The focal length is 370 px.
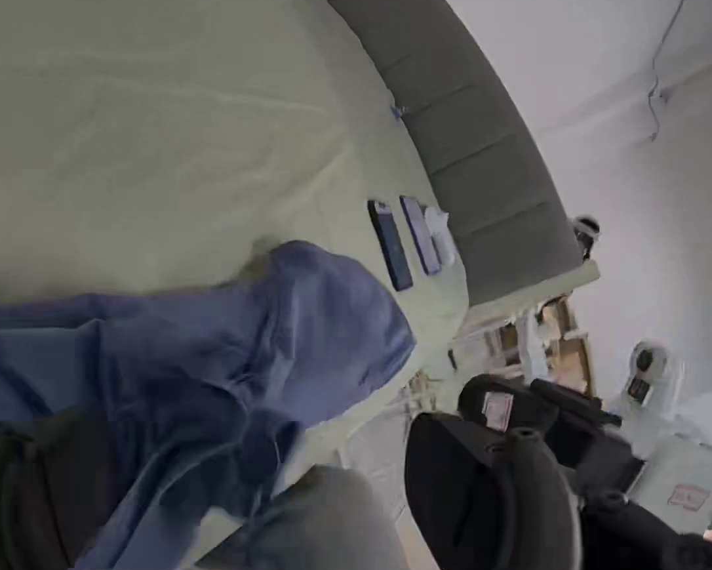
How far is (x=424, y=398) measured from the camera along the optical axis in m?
1.816

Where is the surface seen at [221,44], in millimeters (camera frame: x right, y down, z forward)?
(-150, -293, 367)

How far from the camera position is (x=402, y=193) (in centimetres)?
71.3

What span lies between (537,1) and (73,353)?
91.61 inches

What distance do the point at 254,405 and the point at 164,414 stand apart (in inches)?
2.39

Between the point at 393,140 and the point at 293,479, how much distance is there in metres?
0.675

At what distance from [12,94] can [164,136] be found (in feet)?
0.420

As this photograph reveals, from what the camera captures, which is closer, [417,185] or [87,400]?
[87,400]

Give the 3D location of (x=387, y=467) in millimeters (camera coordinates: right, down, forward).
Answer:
(168, 781, 1504)

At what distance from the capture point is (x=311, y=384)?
0.268 metres

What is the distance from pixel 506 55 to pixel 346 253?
2.088m

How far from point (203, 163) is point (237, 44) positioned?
237 mm

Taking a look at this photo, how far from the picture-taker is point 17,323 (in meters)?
0.126

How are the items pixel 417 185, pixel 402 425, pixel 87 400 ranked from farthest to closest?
pixel 402 425 > pixel 417 185 > pixel 87 400

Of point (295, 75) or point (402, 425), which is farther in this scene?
point (402, 425)

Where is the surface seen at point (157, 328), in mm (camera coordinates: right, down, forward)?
(-109, 26, 185)

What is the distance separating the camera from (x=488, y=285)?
0.857 m

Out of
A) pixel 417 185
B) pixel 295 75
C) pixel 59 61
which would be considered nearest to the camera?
pixel 59 61

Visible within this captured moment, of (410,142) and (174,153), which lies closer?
(174,153)

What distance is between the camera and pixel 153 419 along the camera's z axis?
0.522 feet

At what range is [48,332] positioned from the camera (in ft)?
0.435

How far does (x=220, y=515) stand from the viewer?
211mm

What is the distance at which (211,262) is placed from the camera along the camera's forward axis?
269 millimetres
